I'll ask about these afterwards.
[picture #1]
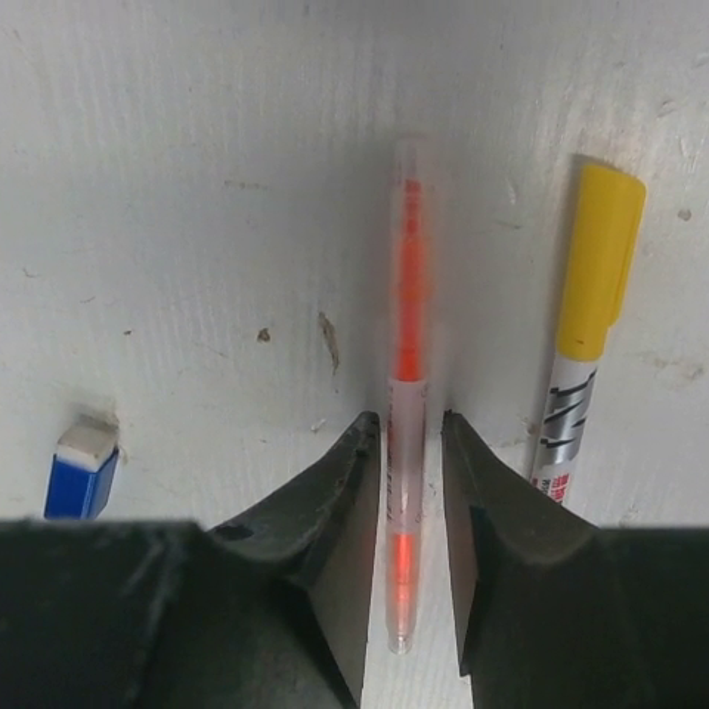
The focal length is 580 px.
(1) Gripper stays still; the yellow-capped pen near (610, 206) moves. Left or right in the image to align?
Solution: left
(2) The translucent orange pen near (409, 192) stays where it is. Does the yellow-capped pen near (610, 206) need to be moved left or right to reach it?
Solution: left
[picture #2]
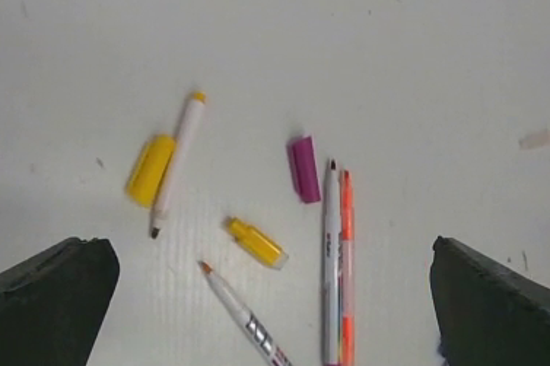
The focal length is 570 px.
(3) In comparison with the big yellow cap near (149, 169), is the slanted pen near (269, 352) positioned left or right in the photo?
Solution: right
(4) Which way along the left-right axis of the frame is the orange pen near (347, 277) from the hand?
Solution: right
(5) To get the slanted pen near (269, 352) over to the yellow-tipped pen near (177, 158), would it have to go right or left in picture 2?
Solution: left
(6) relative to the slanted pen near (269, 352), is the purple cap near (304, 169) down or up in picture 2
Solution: up
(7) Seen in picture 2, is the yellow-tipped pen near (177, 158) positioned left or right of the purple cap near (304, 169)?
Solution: left
